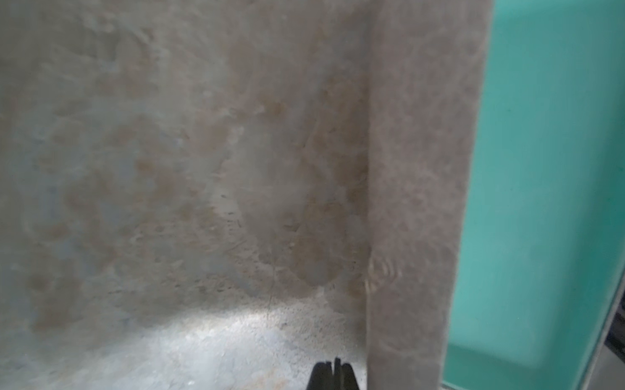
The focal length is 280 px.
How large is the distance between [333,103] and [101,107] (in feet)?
0.196

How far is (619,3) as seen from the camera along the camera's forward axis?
0.251 feet

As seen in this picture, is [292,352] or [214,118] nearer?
[214,118]

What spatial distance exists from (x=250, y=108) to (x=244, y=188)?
0.022m

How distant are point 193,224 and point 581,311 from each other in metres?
0.149

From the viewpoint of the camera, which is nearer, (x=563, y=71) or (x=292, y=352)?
(x=563, y=71)

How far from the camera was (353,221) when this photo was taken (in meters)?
0.105

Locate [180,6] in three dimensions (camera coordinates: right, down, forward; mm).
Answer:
(-31, -42, 73)

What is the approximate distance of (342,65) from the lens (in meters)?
0.089

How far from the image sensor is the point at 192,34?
0.247 feet

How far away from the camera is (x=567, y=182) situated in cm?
9.4

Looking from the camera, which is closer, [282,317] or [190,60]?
[190,60]

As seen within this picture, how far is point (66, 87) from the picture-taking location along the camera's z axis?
0.070m

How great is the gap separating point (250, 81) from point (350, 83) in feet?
0.101

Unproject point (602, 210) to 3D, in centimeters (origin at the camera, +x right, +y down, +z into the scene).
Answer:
(10.4, 0.5, 9.1)

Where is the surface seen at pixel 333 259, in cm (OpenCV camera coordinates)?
(0.9, 2.3, 10.6)

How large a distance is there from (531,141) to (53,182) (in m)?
0.144

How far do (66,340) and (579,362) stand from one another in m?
0.186

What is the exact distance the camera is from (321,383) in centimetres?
7.9

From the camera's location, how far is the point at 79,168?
7.4 centimetres

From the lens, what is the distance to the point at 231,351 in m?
0.101
